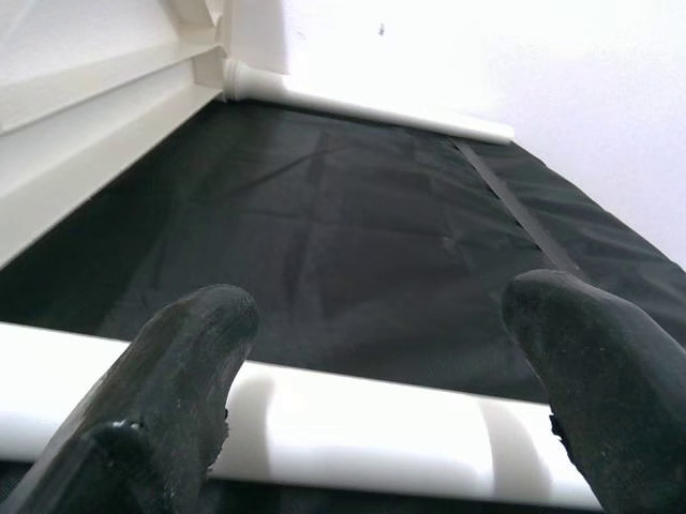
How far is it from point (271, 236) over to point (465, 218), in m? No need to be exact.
approx. 0.20m

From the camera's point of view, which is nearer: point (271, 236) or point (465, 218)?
point (271, 236)

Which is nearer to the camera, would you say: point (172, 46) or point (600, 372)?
point (600, 372)

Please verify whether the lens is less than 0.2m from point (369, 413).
yep

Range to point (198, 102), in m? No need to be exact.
approx. 0.50m

